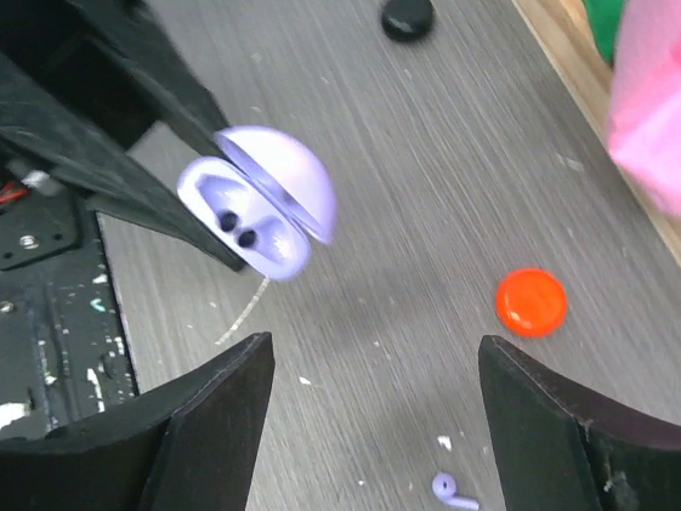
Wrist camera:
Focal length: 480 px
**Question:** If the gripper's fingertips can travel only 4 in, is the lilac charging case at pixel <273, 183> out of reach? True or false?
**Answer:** False.

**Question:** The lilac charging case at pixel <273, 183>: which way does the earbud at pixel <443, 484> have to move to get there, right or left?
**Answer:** Left.

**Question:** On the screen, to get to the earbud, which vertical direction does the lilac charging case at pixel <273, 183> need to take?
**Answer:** Down.

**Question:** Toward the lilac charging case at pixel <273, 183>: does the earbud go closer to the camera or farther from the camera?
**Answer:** Closer.

